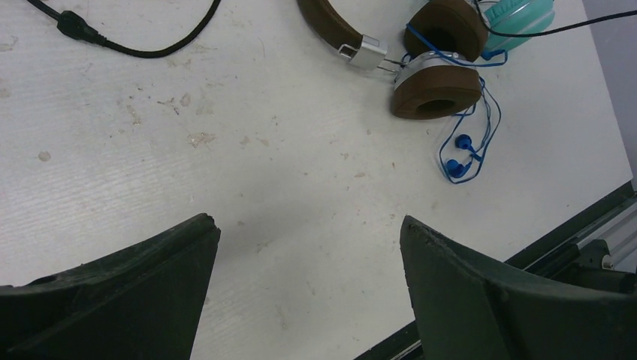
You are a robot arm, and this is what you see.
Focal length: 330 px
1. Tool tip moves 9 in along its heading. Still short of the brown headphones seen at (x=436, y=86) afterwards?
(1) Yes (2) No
2
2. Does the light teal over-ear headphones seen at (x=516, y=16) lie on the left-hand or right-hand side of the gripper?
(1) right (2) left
1
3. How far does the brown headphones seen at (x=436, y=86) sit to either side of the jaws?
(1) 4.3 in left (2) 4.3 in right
2
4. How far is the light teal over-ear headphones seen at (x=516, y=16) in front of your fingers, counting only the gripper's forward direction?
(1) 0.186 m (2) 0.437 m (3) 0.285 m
3
